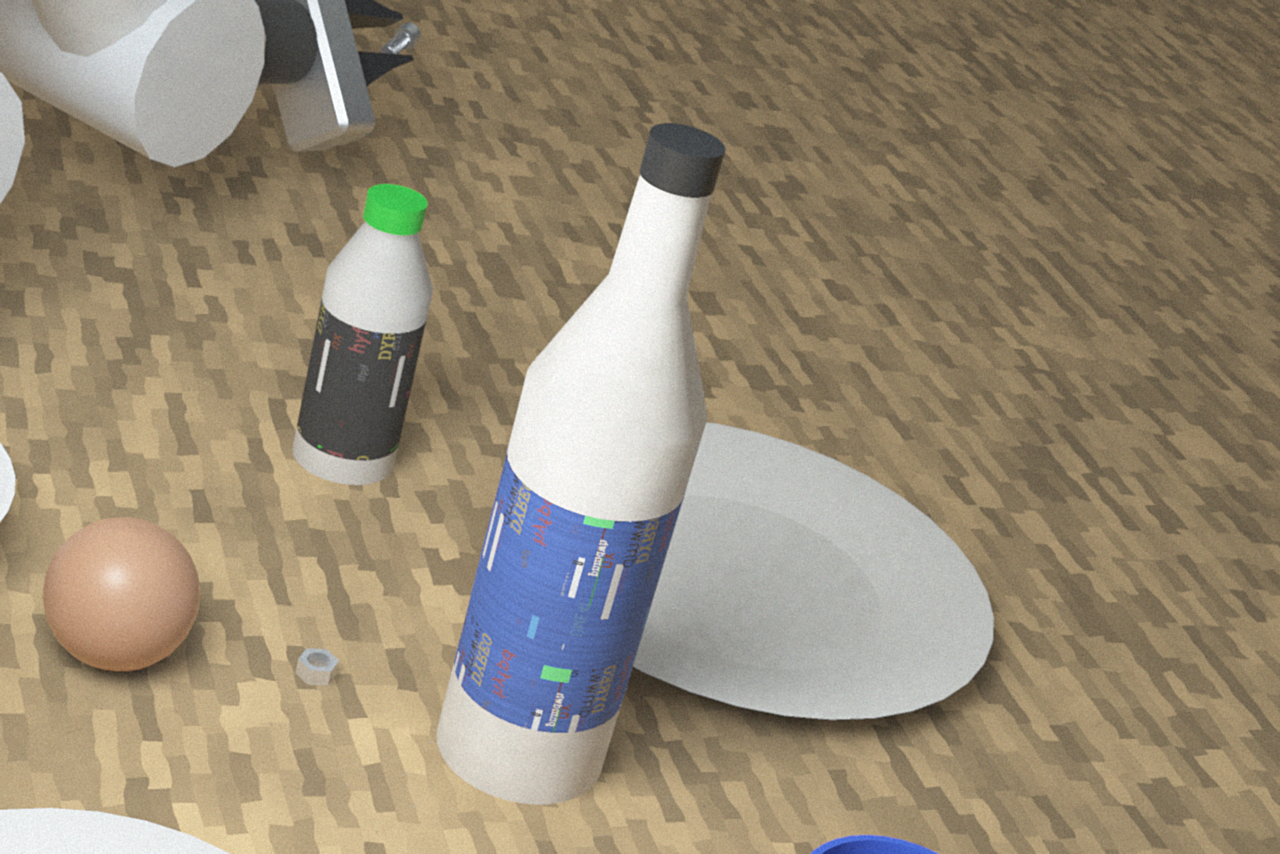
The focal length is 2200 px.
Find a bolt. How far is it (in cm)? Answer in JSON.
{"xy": [403, 39], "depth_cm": 144.4}
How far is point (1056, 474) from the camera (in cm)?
134.0
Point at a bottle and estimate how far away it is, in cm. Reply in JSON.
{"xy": [366, 344], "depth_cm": 109.5}
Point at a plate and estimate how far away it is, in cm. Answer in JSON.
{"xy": [809, 589], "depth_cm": 115.1}
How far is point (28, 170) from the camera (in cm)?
135.3
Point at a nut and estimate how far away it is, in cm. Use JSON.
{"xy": [317, 667], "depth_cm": 98.5}
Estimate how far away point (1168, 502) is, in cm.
134.5
